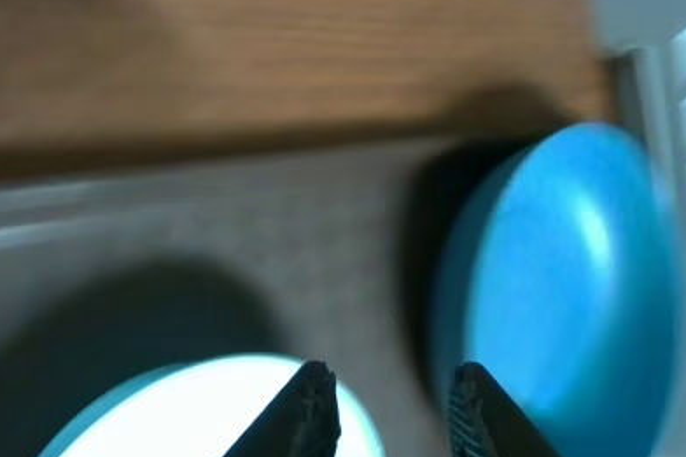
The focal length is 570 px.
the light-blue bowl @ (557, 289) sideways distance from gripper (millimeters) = right by 104
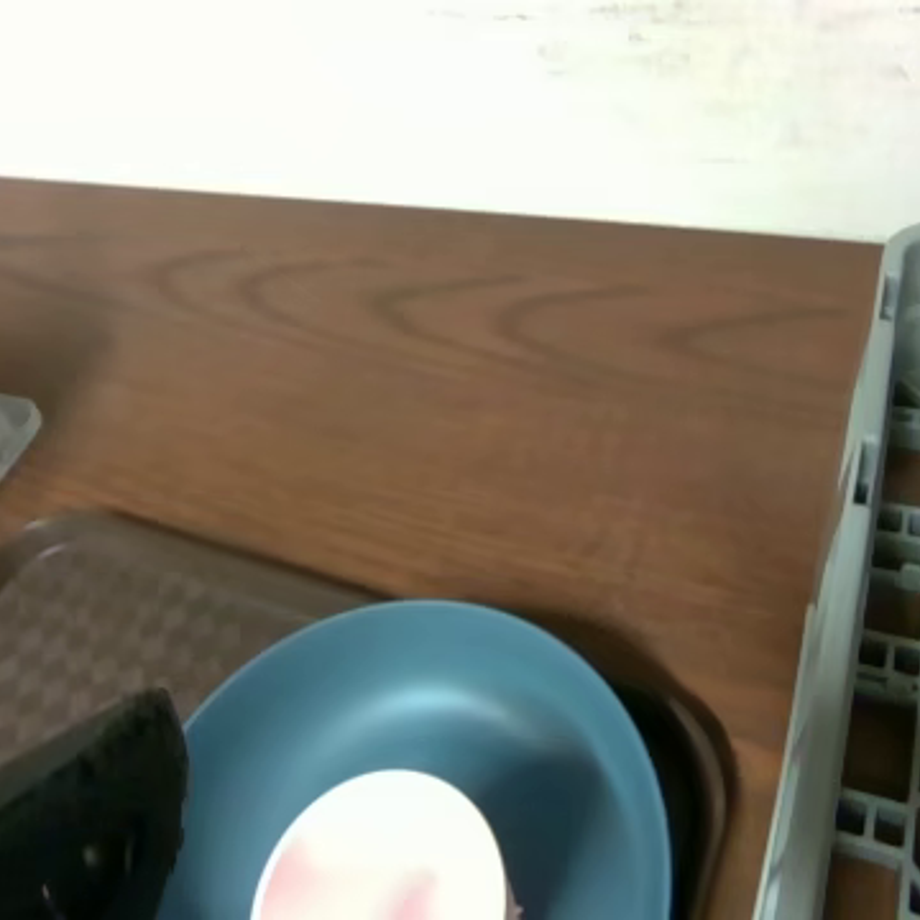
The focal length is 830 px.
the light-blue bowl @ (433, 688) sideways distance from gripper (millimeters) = left by 55
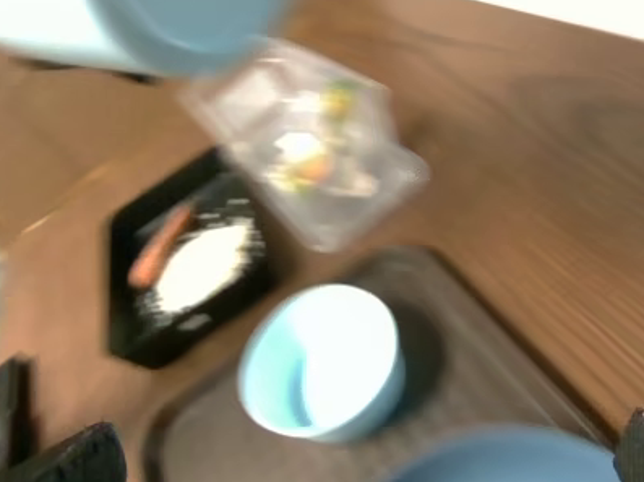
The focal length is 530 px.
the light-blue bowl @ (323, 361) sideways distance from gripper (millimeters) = left by 37
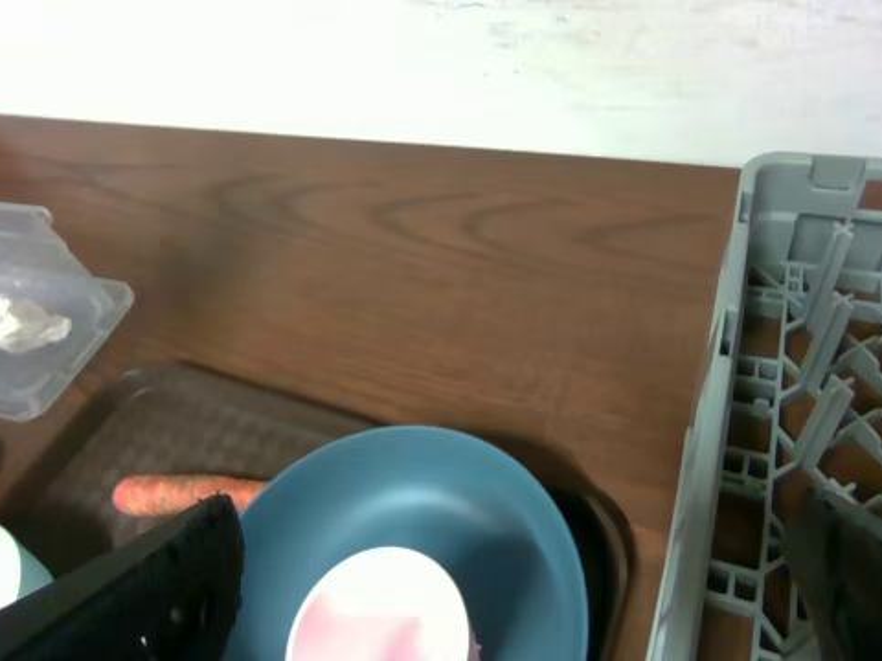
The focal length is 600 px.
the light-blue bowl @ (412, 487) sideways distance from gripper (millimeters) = left by 57
